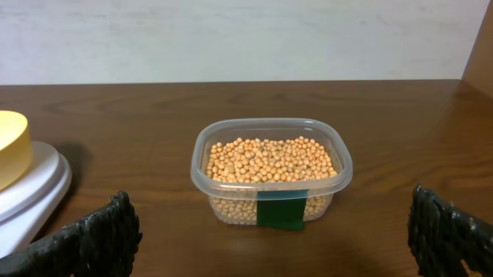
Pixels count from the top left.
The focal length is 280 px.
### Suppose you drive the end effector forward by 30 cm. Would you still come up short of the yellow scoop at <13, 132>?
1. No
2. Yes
1

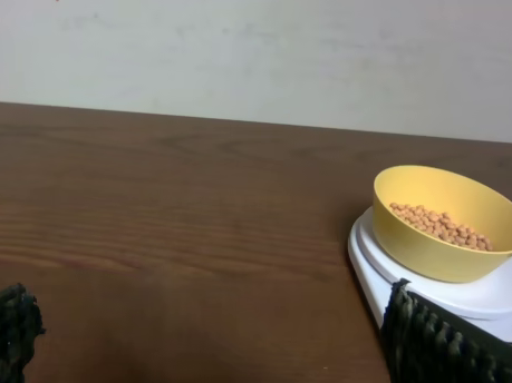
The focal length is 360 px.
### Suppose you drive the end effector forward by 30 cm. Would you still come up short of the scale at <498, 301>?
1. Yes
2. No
2

